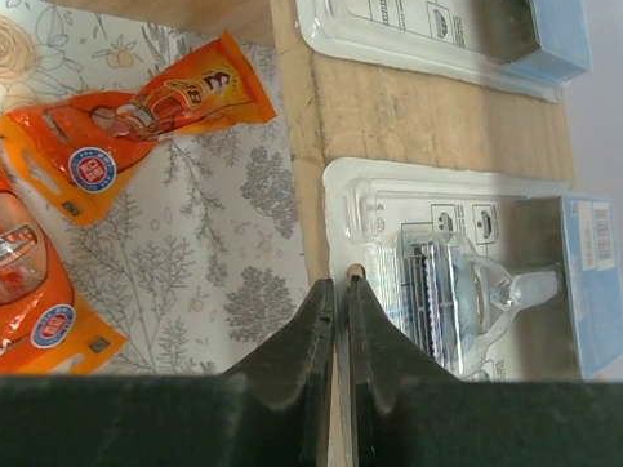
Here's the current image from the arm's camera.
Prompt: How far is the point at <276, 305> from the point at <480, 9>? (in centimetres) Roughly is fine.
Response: 26cm

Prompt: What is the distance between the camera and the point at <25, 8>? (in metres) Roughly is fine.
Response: 0.30m

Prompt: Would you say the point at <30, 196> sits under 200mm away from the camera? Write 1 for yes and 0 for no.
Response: 0

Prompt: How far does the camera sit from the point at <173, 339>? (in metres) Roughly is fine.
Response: 0.34m

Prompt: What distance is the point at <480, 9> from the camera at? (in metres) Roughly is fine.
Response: 0.22m

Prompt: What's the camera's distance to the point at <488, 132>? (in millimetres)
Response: 215mm

